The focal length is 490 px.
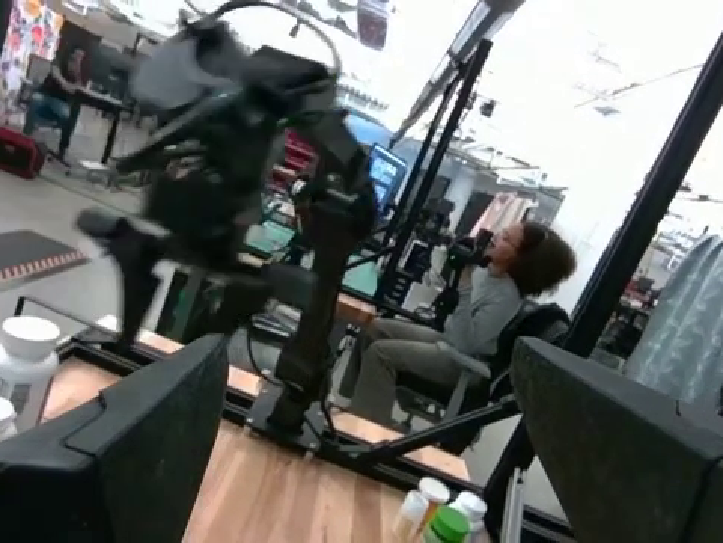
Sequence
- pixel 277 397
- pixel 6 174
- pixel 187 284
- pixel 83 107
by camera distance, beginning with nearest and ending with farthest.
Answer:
pixel 277 397, pixel 187 284, pixel 6 174, pixel 83 107

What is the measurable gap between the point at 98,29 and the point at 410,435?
18.297 feet

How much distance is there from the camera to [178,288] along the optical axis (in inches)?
88.07

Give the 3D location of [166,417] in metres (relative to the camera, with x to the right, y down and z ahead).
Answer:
(-0.030, 0.022, 0.073)

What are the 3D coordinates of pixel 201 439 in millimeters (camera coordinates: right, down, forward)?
(-29, 31, 87)

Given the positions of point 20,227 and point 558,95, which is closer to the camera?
point 20,227

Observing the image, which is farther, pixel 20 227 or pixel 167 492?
pixel 20 227

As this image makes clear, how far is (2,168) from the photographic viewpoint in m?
4.42

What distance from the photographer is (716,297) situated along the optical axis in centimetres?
259.1

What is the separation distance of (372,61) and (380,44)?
205mm

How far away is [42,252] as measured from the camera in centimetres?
313.9

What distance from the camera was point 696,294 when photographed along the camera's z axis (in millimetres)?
2767

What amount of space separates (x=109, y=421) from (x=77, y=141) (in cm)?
594.4

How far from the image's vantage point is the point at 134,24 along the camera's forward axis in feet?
15.96

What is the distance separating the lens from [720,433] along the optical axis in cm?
6.7

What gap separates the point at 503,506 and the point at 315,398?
13.43 inches

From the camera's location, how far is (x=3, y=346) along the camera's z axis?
1.495 ft

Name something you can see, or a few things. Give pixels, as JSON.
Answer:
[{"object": "person", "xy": [499, 302]}]
